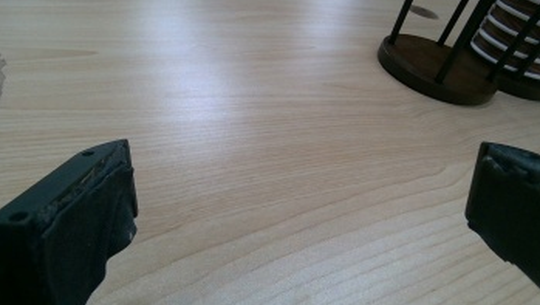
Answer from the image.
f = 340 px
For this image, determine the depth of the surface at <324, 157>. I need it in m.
The depth is 0.19 m.
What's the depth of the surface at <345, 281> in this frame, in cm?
That's 14 cm.
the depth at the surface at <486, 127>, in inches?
Looks like 10 in.
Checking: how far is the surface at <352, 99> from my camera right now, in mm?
About 245 mm.
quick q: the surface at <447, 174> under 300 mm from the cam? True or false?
true
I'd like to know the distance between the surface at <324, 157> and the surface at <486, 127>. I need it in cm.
It's about 15 cm.
